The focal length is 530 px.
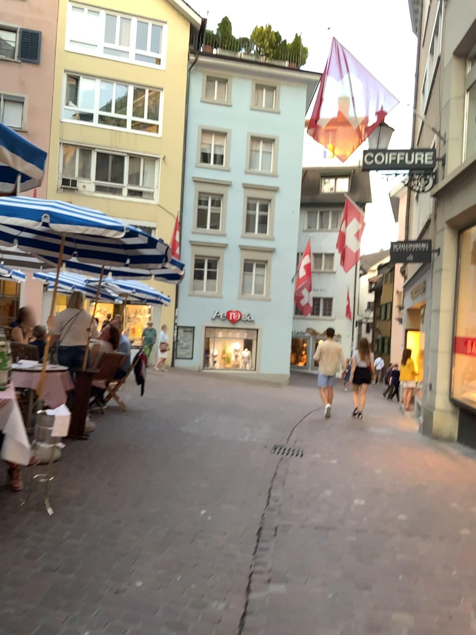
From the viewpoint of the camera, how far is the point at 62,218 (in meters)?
4.16

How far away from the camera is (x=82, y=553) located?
3.05m

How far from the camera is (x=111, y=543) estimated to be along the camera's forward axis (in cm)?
322

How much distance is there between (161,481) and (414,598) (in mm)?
2375

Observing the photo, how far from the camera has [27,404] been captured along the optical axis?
3.50 m

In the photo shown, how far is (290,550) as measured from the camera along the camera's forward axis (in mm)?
3408

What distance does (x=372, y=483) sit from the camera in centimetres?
496

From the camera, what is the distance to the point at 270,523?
12.7 ft

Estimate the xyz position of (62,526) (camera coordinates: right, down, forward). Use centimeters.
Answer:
(-112, 138, 340)

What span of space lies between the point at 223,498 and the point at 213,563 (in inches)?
47.7

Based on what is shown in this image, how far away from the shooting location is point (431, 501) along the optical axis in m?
4.52

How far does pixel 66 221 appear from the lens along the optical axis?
4.22 metres

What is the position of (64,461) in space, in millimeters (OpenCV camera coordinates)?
(-1584, 1383, 4867)

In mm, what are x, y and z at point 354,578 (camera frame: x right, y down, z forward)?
(677, 1540, 3055)
